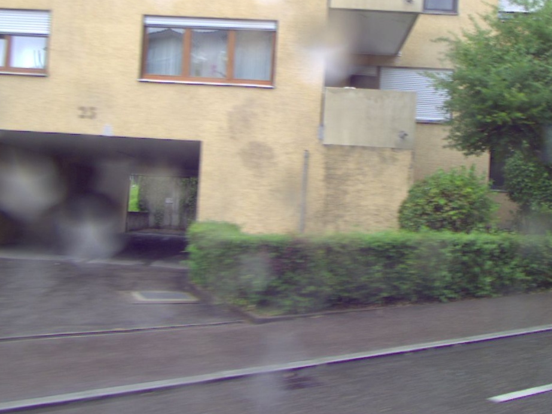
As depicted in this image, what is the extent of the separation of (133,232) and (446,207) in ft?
54.5

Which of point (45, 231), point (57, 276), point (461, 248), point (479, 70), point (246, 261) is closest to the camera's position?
point (246, 261)

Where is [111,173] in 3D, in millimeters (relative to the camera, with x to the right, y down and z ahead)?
(-7198, -1404, 25676)

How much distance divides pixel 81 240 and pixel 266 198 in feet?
29.6

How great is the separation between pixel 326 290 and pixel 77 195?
52.8ft

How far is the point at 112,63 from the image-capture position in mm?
12727

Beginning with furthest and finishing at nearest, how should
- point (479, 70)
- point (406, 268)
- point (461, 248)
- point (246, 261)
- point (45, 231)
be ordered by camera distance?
point (45, 231) > point (479, 70) > point (461, 248) > point (406, 268) > point (246, 261)

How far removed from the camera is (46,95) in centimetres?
1278

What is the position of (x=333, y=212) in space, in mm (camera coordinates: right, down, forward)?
(1207, 107, 12466)

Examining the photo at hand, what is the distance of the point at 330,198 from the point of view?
1248 centimetres

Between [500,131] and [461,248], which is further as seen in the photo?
[500,131]

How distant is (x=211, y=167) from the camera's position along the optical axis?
41.3 ft

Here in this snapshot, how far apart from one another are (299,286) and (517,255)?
4.47m

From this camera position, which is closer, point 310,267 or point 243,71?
point 310,267

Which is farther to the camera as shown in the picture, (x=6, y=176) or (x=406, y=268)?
(x=6, y=176)

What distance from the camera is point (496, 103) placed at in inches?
445

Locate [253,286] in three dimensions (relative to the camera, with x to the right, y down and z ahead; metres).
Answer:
(-0.31, 1.03, 7.95)

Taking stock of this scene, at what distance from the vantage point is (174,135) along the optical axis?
1263 cm

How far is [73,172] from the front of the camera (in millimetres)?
20914

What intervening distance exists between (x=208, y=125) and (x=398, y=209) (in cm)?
440

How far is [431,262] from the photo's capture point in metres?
9.14

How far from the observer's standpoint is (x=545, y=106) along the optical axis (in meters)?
11.8

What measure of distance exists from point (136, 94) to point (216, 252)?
5.33 meters
